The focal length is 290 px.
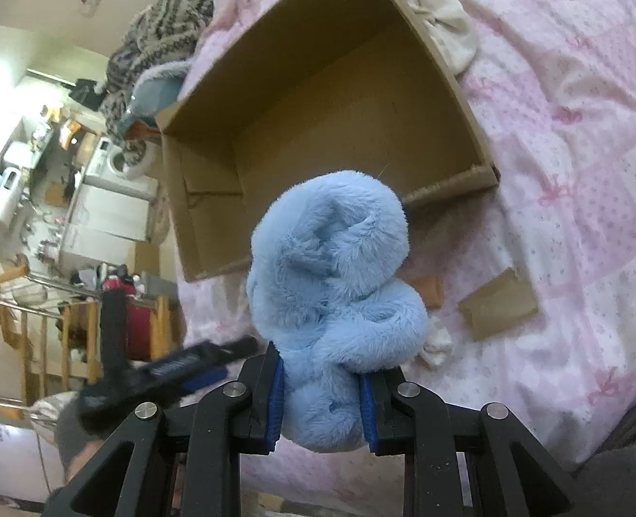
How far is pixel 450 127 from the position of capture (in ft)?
0.640

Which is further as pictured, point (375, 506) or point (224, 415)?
point (375, 506)

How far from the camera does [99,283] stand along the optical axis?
193.2 cm

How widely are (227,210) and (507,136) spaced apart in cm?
30.3

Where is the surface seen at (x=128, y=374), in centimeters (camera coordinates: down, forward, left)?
(8.3, 16.7, 13.6)

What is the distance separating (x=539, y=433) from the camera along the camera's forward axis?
106 millimetres

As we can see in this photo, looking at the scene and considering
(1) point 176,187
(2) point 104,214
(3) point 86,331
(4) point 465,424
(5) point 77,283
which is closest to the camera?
(4) point 465,424

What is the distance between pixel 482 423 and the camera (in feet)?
0.198

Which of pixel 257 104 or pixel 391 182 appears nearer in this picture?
pixel 391 182

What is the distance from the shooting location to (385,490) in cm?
15.6

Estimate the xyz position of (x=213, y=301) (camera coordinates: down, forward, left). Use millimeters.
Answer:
(58, 381, 143)

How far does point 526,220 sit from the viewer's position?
5.98 inches

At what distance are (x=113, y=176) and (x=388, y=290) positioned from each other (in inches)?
122.73

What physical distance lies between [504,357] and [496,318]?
24 mm

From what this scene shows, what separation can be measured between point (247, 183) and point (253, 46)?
17.8 centimetres

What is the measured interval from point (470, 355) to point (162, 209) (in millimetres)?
2685

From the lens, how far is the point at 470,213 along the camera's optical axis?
18.7cm

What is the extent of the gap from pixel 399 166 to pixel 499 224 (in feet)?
0.311

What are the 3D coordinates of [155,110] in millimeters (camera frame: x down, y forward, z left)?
(-340, 536, 374)

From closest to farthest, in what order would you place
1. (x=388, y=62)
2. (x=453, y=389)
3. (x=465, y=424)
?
1. (x=465, y=424)
2. (x=453, y=389)
3. (x=388, y=62)

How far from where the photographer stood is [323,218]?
0.087 metres

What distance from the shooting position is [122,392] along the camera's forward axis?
0.509 ft
